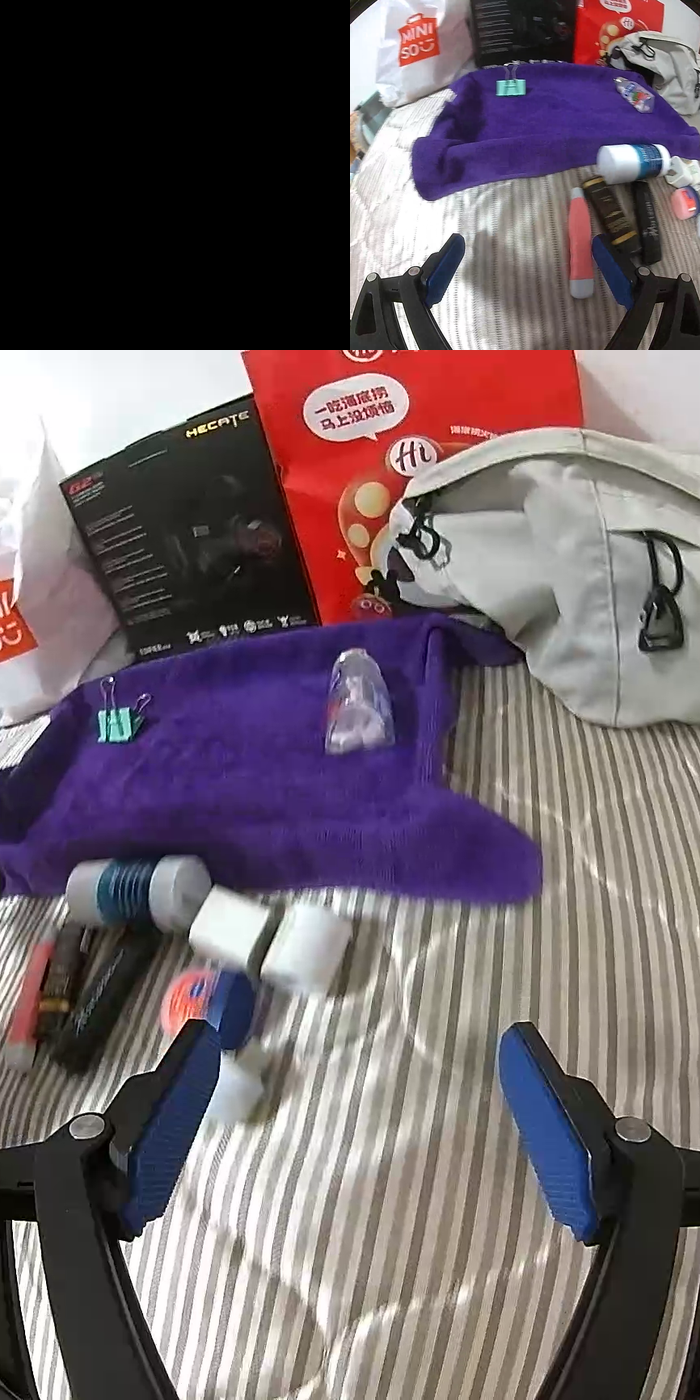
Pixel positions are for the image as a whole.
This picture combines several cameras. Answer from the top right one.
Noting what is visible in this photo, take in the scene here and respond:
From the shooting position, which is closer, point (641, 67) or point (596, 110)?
point (596, 110)

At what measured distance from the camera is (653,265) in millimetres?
96

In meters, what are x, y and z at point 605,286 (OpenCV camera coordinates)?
(0.060, 0.081, 0.095)

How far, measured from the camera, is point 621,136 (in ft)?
0.443

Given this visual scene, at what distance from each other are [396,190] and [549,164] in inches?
6.95

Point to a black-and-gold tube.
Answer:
[611, 212]

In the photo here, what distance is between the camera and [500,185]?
6.03 inches

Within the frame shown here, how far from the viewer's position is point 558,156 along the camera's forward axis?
5.63 inches

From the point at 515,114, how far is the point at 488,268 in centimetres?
17.7

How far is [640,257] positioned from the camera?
0.103 m

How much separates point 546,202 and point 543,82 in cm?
22.0

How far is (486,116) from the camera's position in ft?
0.693

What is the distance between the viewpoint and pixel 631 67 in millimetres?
282

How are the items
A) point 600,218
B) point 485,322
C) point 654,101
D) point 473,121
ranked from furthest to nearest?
point 654,101
point 473,121
point 600,218
point 485,322

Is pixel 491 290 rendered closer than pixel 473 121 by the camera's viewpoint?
Yes

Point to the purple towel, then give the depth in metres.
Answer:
[544,136], 0.135 metres

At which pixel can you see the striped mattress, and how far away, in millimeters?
(392, 212), 141 millimeters

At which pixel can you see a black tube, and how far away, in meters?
(646,223), 0.111 meters

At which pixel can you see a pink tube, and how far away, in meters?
(580, 243), 0.111 meters

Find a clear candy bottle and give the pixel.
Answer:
(636, 95)

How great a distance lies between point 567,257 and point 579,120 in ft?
0.525

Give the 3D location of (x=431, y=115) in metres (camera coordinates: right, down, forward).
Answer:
(-0.160, -0.104, 0.245)

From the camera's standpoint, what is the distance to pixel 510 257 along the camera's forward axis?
115mm
